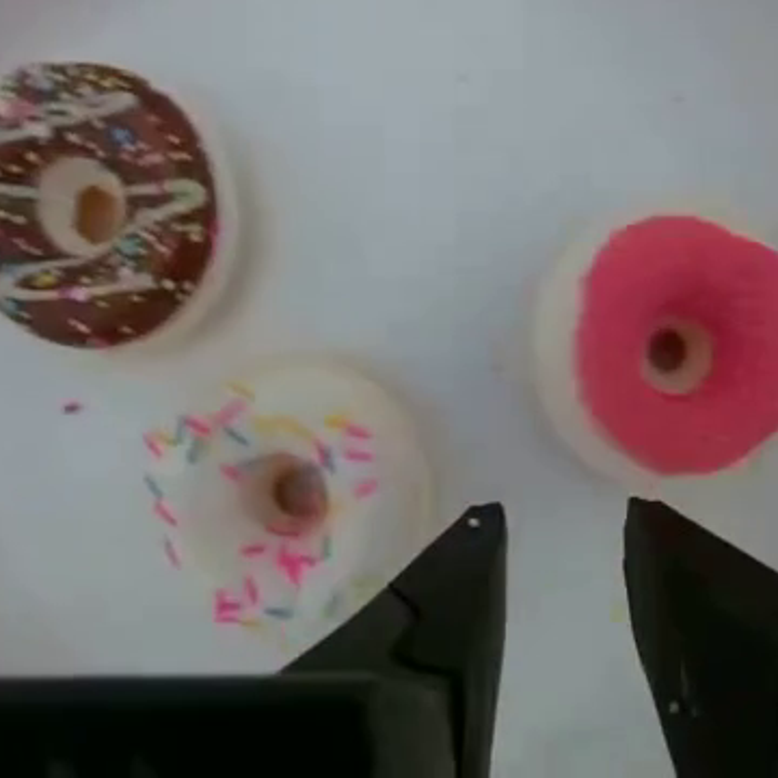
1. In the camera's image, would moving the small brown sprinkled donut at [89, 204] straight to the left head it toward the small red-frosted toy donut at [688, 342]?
No.
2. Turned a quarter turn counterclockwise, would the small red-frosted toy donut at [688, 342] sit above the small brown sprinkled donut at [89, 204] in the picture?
Yes.
